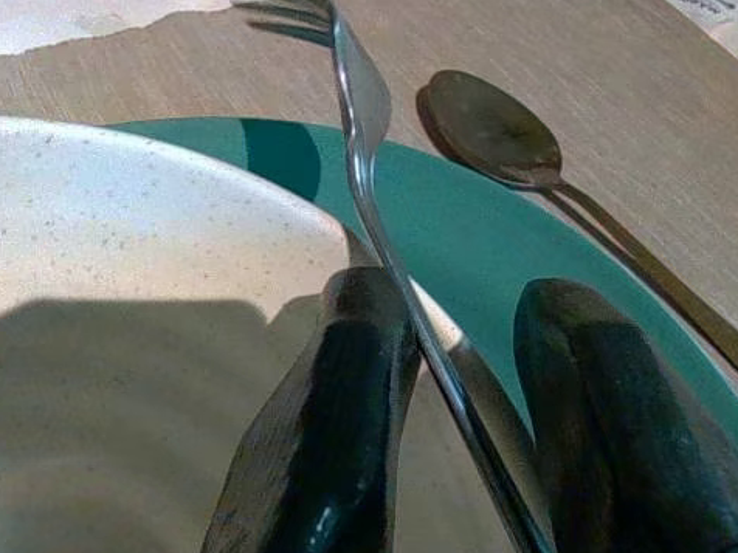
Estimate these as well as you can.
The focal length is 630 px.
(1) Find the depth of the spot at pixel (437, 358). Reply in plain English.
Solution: Roughly 0.095 meters.
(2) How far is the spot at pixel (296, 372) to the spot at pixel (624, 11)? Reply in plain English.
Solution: Somewhere around 0.309 meters.
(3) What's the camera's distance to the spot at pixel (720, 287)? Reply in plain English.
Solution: 0.202 meters.
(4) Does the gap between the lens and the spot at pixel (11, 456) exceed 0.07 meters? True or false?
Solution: True
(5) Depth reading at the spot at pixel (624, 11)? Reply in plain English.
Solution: It's about 0.307 meters away.
